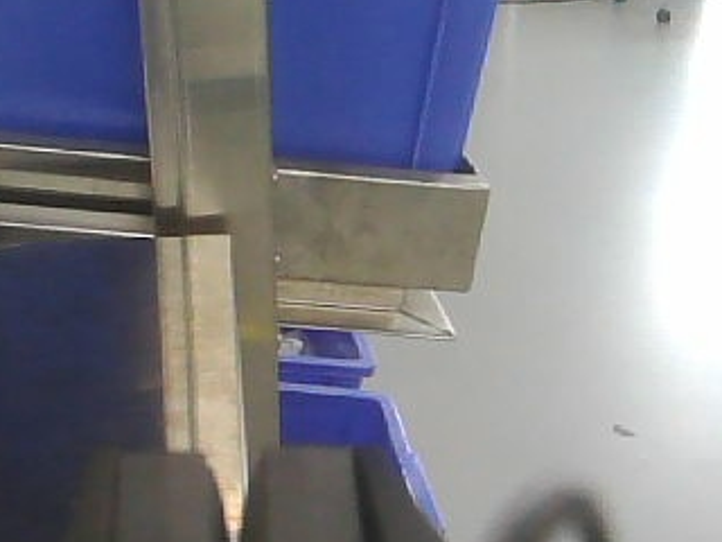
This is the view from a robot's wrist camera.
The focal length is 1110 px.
1. Determine the additional camera distance of the surface at (129, 129) over the surface at (138, 272). [cm] Format: JSON
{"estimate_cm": 9.8}
2. Report the depth value at the surface at (377, 267). [cm] Format: JSON
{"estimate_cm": 65.3}
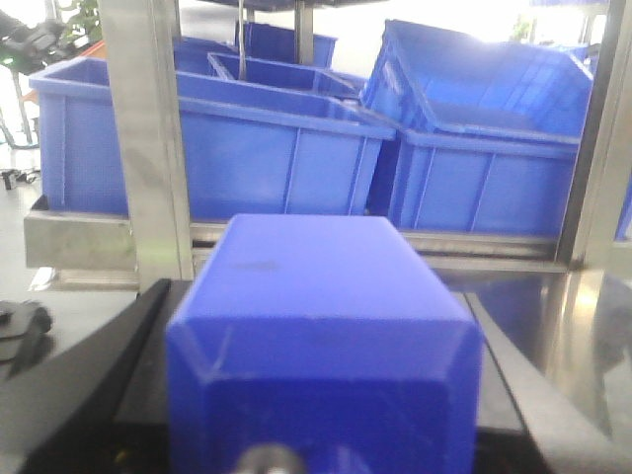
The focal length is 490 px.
3. Determine the additional camera distance of the surface at (353, 206) over the surface at (164, 106). [cm] Format: JSON
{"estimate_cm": 20.2}
4. Report the depth value at the surface at (109, 223). [cm] Format: JSON
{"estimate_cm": 58.4}
